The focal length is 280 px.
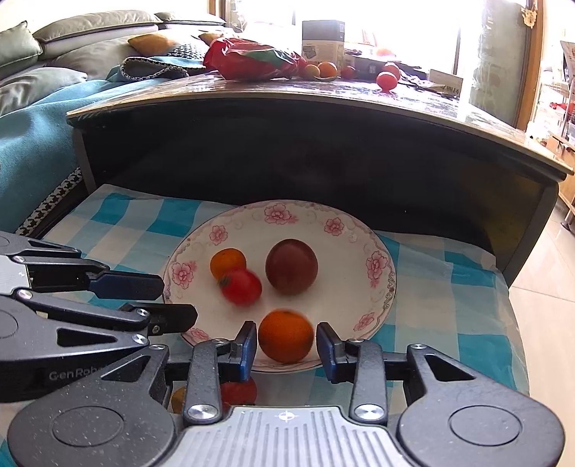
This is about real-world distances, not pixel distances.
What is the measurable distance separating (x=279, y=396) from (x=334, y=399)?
0.035 meters

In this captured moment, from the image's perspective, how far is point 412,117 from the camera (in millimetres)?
203

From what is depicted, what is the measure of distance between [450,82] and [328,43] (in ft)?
1.069

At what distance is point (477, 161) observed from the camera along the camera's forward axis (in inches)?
8.24

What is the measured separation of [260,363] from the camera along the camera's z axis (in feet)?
0.500

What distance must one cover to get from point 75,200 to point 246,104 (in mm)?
327

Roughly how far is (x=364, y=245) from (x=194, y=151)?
0.668ft

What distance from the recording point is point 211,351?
87 millimetres

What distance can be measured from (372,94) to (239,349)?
0.263 metres

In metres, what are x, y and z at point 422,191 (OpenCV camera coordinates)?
(0.128, -0.042, 0.249)

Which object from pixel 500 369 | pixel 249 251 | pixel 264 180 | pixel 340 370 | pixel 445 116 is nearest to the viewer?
pixel 340 370

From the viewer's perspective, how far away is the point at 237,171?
0.966 ft

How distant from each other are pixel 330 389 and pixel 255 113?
0.235 m

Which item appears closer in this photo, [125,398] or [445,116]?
[125,398]

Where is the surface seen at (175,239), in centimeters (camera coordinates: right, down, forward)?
(-11.9, 0.5, 28.7)

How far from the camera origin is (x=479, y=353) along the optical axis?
170mm

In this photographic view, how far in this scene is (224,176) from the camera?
0.995 ft

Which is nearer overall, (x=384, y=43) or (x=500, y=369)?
(x=500, y=369)

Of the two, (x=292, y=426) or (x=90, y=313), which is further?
(x=90, y=313)

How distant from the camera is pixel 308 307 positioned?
21.0 centimetres

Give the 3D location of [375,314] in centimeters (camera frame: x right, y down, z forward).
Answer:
(5.8, 5.2, 17.5)

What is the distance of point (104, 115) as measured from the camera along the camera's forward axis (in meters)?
0.284

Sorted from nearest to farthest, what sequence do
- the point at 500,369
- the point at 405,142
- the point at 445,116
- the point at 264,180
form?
1. the point at 500,369
2. the point at 445,116
3. the point at 405,142
4. the point at 264,180
